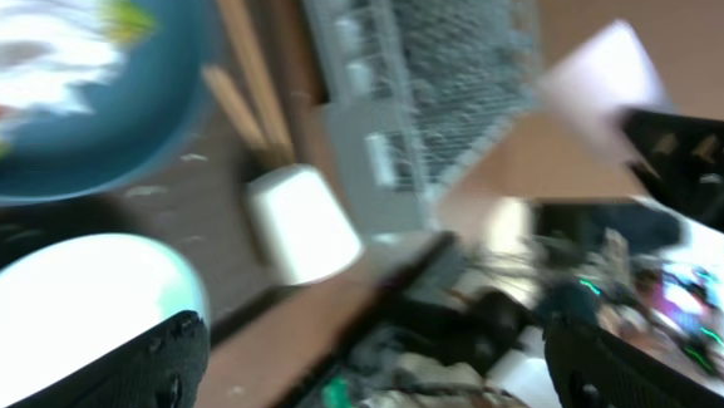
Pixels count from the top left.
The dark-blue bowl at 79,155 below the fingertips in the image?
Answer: No.
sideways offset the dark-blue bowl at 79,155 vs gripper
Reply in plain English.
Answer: Roughly 17.0 cm to the left for the dark-blue bowl at 79,155.
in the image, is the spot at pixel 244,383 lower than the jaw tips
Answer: Yes.
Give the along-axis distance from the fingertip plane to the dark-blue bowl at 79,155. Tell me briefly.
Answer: Approximately 14.7 cm.
